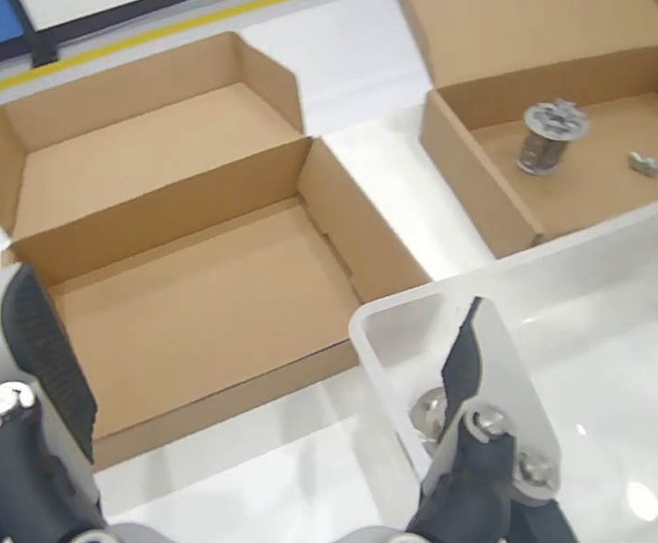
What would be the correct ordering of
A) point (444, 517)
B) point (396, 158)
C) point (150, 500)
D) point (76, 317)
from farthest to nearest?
point (396, 158) → point (76, 317) → point (150, 500) → point (444, 517)

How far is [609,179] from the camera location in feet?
1.655

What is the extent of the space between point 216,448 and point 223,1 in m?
2.078

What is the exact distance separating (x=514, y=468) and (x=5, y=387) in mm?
93

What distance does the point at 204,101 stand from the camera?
532 millimetres

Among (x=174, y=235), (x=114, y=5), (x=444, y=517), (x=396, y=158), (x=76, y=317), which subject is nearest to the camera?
(x=444, y=517)

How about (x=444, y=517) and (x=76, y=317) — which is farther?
(x=76, y=317)

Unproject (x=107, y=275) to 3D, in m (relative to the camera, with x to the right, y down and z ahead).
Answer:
(-0.220, 0.004, 0.408)

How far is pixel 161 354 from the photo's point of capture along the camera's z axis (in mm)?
364

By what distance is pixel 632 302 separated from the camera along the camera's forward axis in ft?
1.385

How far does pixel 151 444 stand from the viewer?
0.304m

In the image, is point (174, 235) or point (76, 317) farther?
point (174, 235)

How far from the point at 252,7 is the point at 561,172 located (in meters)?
1.762

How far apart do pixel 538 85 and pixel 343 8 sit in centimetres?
155.3

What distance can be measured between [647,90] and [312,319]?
1.696 ft

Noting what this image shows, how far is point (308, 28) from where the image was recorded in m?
1.730

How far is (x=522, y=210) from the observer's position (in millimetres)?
388

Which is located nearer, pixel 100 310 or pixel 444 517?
pixel 444 517

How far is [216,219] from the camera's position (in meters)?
0.449

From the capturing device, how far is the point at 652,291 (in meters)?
0.428

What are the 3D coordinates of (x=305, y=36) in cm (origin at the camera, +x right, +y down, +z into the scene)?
(-8.7, -90.4, 170.3)

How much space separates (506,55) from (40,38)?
6.063ft

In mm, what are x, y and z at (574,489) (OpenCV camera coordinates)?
(169, 151, 330)
